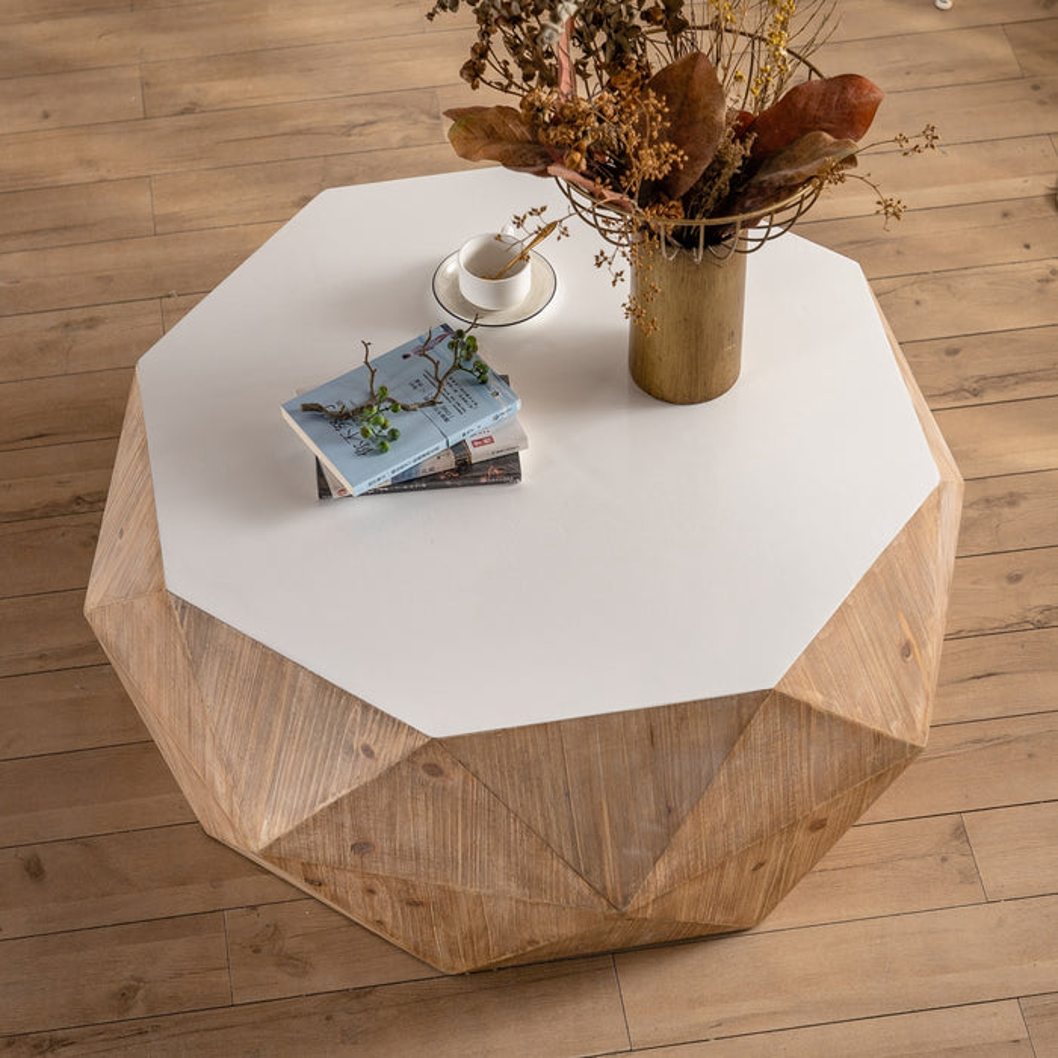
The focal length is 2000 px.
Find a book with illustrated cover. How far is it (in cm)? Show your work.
Position in the image: (411, 423)
Opposite edges: (306, 442), (502, 381)
Apparent size = sqrt((502 - 306)**2 + (442 - 381)**2) = 205 px
True size ~ 22.0 cm
Depth = focal length * true size / apparent size = 2000 * 22.0 / 205 = 214.6 cm
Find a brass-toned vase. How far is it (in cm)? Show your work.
Position in the image: (686, 324)
Opposite edges: (682, 402), (691, 253)
Apparent size = sqrt((691 - 682)**2 + (402 - 253)**2) = 149 px
True size ~ 16.0 cm
Depth = focal length * true size / apparent size = 2000 * 16.0 / 149 = 214.8 cm
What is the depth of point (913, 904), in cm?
234.7
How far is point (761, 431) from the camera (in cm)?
220.6
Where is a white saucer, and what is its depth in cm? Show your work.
Position in the image: (496, 315)
Opposite edges: (434, 295), (553, 292)
Apparent size = sqrt((553 - 434)**2 + (295 - 292)**2) = 119 px
True size ~ 13.8 cm
Depth = focal length * true size / apparent size = 2000 * 13.8 / 119 = 231.9 cm
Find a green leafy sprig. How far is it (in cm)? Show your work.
Position in the image: (389, 404)
Opposite edges: (331, 420), (476, 348)
Apparent size = sqrt((476 - 331)**2 + (420 - 348)**2) = 162 px
True size ~ 17.4 cm
Depth = focal length * true size / apparent size = 2000 * 17.4 / 162 = 214.8 cm
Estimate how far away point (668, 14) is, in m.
1.873
